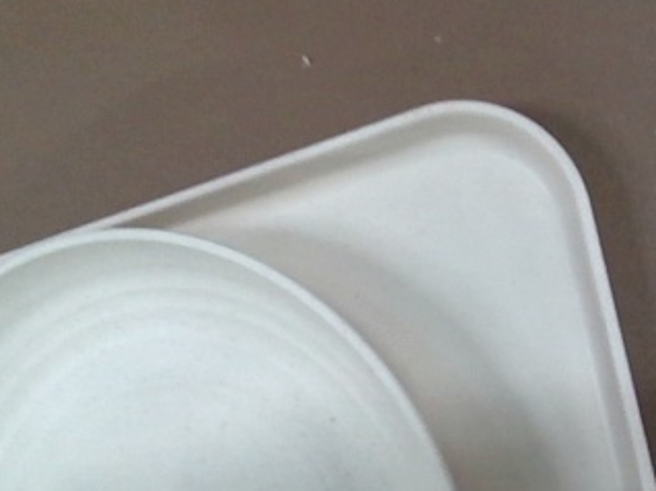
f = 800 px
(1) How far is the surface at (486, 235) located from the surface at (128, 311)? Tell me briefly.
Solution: roughly 10.8 cm
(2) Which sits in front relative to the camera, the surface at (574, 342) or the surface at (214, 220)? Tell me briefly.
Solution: The surface at (574, 342) is the nearer one.
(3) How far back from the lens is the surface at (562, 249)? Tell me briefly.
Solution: Approximately 18.6 cm.
